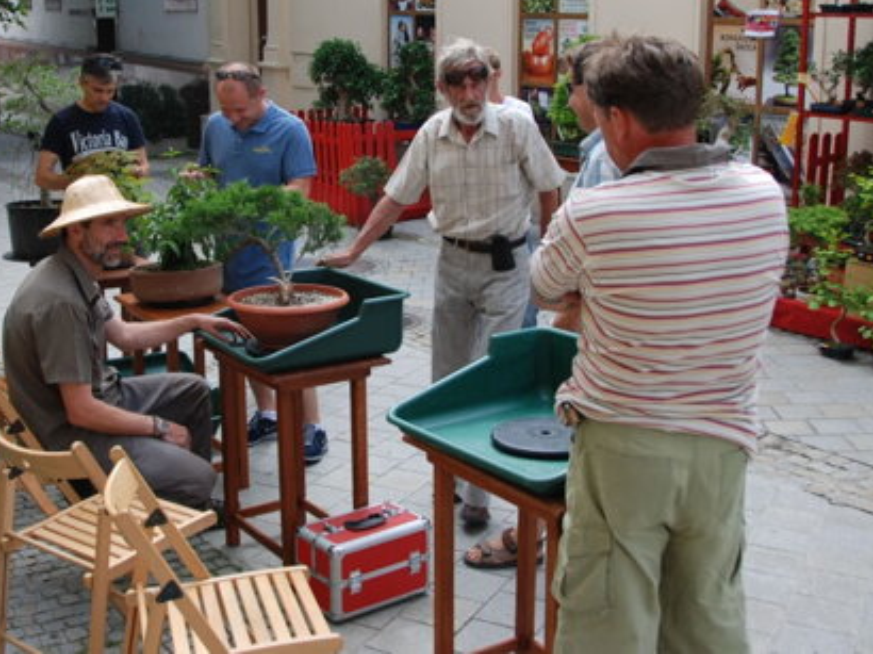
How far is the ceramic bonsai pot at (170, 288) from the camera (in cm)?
485.2
